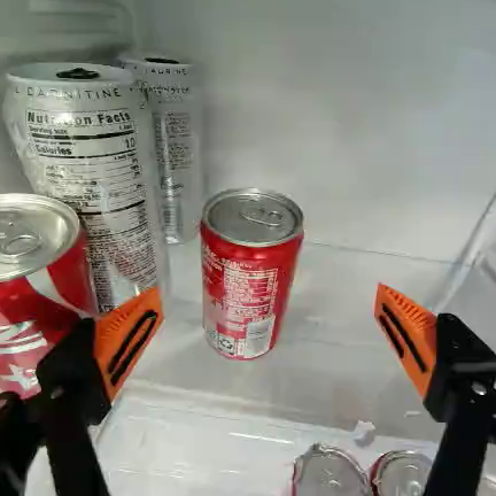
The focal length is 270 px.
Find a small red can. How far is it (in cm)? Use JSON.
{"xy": [254, 278], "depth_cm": 13.9}
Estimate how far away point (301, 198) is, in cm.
29.1
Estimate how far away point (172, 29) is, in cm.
22.1
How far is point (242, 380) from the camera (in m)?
0.335
